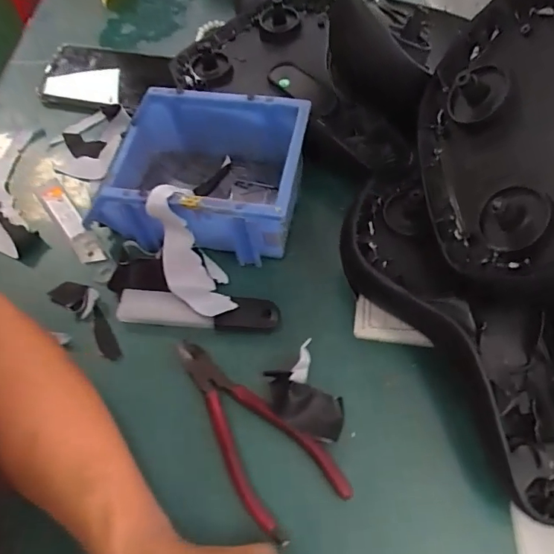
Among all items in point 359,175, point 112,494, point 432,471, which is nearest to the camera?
point 112,494

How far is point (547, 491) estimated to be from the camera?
0.26 m

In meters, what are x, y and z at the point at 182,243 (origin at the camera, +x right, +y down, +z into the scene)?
(-0.075, -0.027, 0.366)

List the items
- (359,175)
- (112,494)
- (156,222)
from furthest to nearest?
1. (359,175)
2. (156,222)
3. (112,494)

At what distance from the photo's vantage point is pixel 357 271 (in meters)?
0.33

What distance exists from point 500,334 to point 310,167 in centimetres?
21.2

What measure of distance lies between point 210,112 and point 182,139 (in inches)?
1.83

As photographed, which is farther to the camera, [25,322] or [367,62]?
[367,62]

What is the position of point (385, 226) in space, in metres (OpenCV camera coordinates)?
(0.079, -0.037, 0.336)

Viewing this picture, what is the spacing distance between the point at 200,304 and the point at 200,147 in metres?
0.16

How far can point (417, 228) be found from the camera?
33.4 cm

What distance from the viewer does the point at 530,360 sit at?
0.940ft

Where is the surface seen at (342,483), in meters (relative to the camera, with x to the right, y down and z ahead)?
(0.043, 0.134, 0.299)

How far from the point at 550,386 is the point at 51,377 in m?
0.32

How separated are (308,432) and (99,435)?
136 millimetres

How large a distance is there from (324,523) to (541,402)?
17.0 cm

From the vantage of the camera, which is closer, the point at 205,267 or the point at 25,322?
the point at 25,322

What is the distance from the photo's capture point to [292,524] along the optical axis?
1.094ft

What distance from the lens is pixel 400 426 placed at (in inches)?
13.08

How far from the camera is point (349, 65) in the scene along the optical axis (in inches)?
14.82

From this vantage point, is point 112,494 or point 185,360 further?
point 185,360

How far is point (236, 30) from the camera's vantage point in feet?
1.61

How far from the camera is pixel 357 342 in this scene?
13.89 inches
